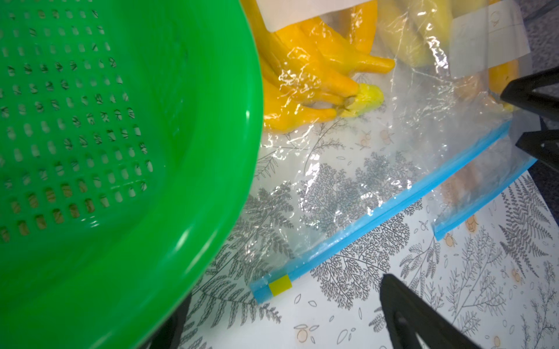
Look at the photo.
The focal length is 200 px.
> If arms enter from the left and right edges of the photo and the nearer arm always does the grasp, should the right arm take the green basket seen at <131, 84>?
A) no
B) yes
A
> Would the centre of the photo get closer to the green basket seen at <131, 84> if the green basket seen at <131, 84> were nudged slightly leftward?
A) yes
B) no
B
